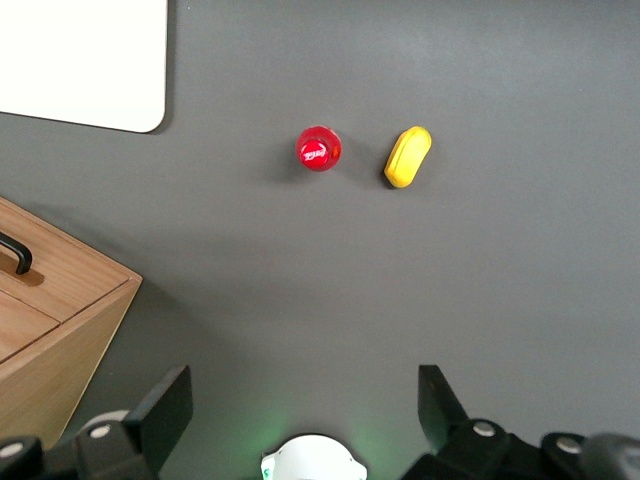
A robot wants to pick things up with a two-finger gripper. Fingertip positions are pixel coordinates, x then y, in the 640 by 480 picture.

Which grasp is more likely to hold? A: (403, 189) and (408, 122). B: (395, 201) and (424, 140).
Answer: A

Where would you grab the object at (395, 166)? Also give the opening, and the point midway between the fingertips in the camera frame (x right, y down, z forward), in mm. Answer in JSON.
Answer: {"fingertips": [[385, 145], [422, 165]], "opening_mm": 57, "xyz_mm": [107, -114, 517]}

